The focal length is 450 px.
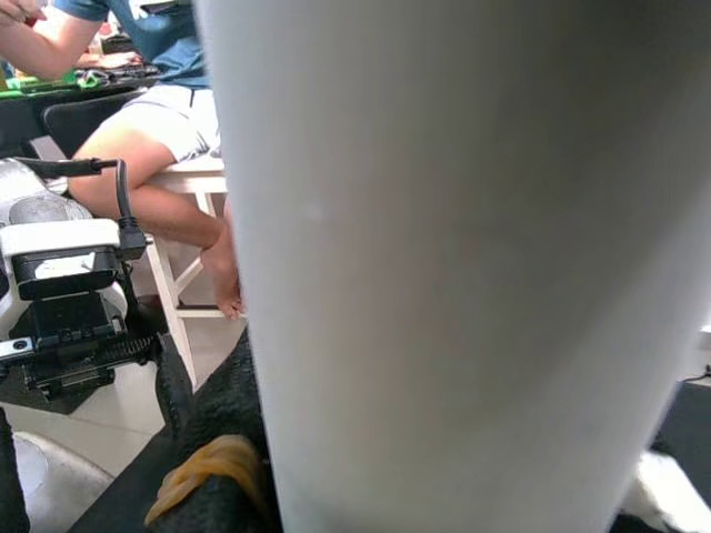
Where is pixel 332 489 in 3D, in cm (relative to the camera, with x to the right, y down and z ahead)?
(-0.4, 3.2, 6.2)

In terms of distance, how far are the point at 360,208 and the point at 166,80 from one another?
109.5 centimetres

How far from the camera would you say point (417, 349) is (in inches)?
1.95

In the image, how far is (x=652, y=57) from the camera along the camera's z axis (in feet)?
0.121

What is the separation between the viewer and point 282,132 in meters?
0.045

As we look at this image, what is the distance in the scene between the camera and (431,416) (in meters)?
0.053

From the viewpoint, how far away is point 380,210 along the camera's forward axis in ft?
0.145

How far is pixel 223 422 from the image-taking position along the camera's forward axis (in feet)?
0.217

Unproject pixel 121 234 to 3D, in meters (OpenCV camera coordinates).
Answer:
(-0.121, -0.014, 0.220)

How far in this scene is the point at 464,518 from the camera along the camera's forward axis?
0.199 ft

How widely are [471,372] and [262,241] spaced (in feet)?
0.093

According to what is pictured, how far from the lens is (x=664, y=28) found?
0.036 meters

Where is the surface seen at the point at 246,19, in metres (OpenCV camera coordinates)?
(-0.011, -0.023, 0.042)

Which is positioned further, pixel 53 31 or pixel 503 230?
pixel 53 31

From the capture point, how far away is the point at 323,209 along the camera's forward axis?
46 millimetres

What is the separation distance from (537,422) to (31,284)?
21.2 centimetres

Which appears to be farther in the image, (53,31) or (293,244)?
(53,31)

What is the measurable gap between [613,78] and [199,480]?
0.223 feet

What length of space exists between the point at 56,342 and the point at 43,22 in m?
0.949
